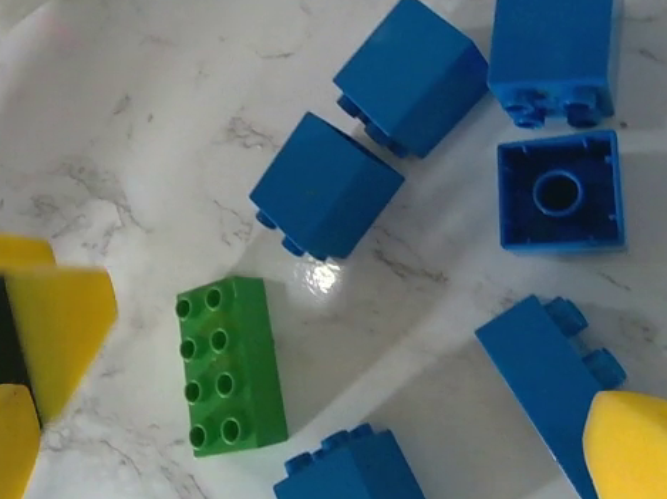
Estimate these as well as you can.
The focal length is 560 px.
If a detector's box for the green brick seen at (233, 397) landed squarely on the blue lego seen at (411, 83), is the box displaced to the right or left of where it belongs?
right
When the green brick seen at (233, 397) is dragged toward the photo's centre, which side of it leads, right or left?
right
